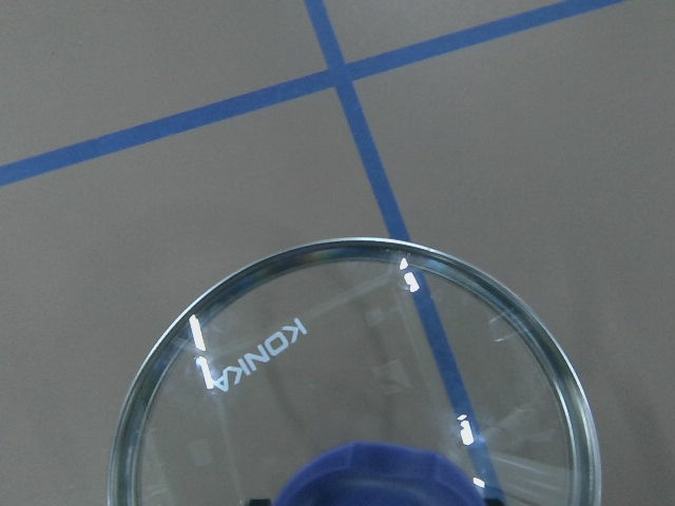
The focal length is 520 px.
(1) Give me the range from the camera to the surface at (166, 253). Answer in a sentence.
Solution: The distance from the camera to the surface at (166, 253) is 0.262 m.
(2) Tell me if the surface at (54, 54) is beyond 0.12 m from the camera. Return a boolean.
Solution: True
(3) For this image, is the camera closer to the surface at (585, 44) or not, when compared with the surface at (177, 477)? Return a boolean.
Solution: False
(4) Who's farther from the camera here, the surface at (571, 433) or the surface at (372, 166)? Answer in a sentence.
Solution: In this photo, of the surface at (571, 433) and the surface at (372, 166), the more distant one is the surface at (372, 166).
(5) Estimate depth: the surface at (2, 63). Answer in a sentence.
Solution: The surface at (2, 63) has a depth from the camera of 0.262 m.
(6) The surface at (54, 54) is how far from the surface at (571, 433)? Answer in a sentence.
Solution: The vector from the surface at (571, 433) to the surface at (54, 54) has a length of 0.308 m.
